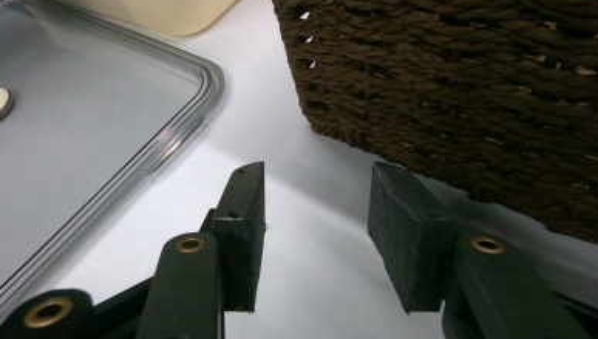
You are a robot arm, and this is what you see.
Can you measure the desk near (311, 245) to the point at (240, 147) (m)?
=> 0.064 metres
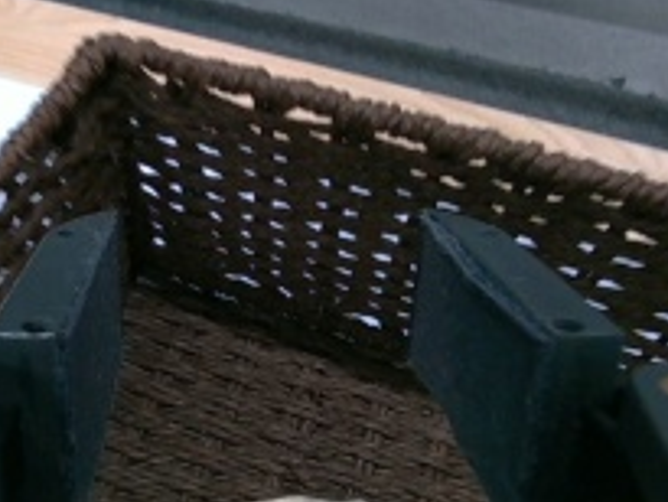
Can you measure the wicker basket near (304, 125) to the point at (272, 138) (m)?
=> 0.013 metres
